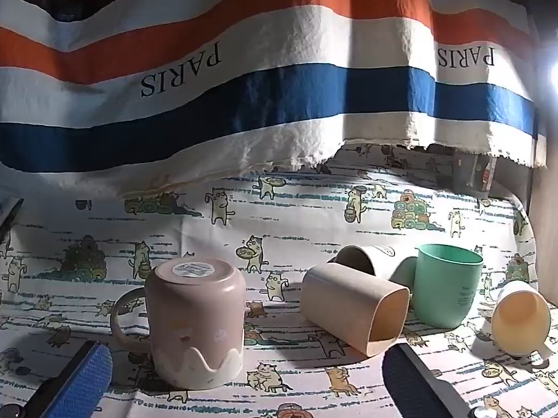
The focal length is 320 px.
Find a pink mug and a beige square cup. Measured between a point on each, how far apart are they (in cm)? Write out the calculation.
Pink mug: pixel (195, 298), depth ≈ 22.4 cm
Beige square cup: pixel (355, 306), depth ≈ 28.7 cm
Offset across the image ≈ 14.0 cm
Depth offset = 28.7 − 22.4 = 6.3 cm
Total distance = √(offset across the image² + depth offset²) = √(14.0² + 6.3²) = 15.4 cm
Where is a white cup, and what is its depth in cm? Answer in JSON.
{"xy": [518, 298], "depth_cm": 25.3}
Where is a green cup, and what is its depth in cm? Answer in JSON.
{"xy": [448, 272], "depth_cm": 31.0}
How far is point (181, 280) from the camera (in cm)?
23.2
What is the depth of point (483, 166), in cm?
42.8
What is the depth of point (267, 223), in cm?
44.6
